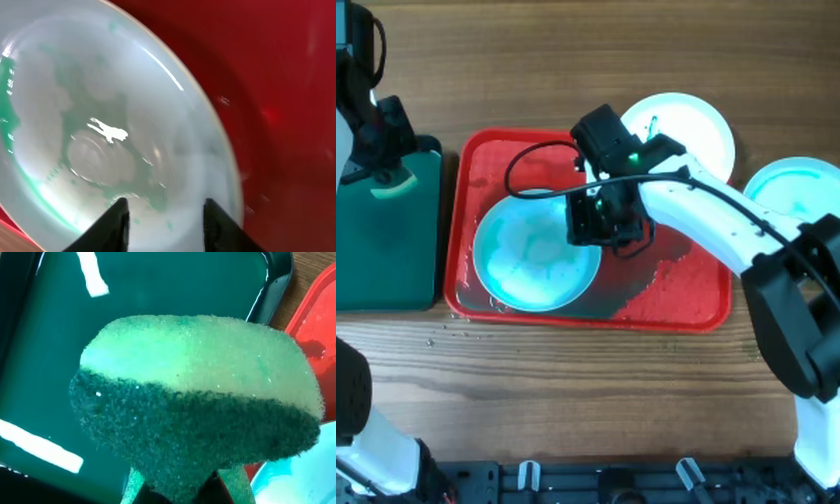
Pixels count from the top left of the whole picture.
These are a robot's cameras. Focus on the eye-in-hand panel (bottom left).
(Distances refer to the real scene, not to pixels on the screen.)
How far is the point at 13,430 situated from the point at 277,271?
0.833 ft

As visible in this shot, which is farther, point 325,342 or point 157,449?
point 325,342

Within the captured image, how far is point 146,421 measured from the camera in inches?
2.41

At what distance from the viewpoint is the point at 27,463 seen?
0.986 ft

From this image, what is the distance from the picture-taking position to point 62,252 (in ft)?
0.841

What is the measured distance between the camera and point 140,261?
253 millimetres

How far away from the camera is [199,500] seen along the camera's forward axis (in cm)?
7.4

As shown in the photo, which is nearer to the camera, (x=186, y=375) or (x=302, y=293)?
(x=186, y=375)

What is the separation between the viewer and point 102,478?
299 mm

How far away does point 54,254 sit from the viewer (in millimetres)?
257

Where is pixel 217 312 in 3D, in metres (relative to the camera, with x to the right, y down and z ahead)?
(0.039, -0.052, 0.257)

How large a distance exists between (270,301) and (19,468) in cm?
25.6

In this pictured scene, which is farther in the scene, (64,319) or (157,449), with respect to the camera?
(64,319)

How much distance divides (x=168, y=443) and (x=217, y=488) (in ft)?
0.073

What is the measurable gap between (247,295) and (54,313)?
0.155m

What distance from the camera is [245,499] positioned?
0.316 ft

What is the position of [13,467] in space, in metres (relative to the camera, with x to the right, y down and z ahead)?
(-0.137, 0.079, 0.302)
